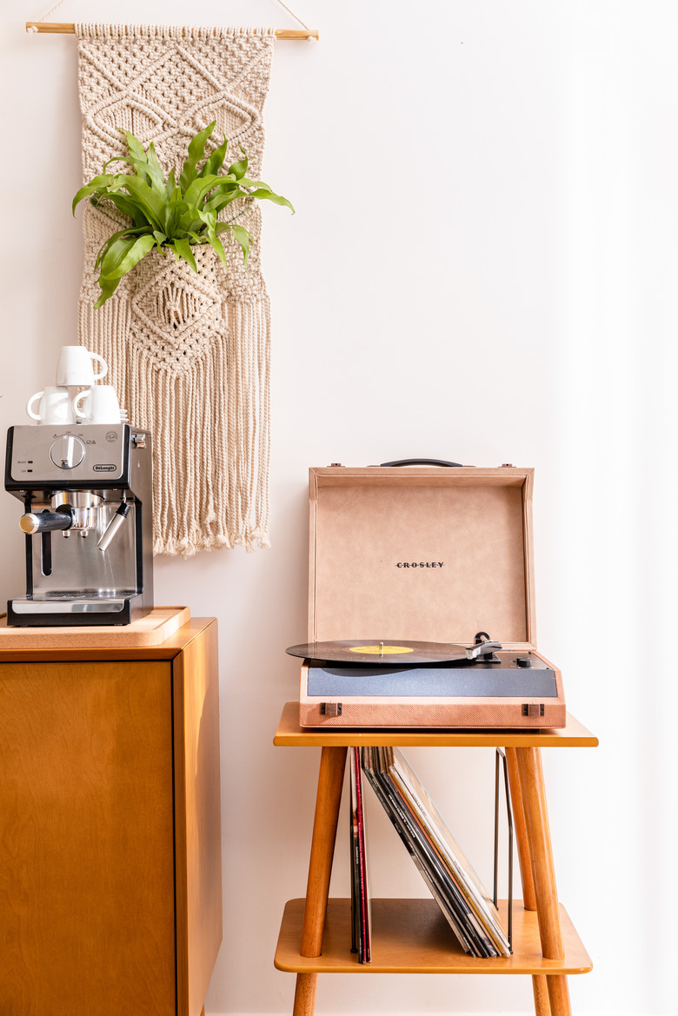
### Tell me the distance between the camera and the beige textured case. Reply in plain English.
That's 1.64 meters.

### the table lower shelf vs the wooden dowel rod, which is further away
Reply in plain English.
The wooden dowel rod is the farther one.

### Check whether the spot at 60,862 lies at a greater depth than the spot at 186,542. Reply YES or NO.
NO

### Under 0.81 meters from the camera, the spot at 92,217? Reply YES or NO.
NO

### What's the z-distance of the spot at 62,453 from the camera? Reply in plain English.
It's 1.37 meters away.

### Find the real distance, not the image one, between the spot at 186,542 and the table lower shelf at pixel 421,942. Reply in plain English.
Straight line: 0.70 meters.

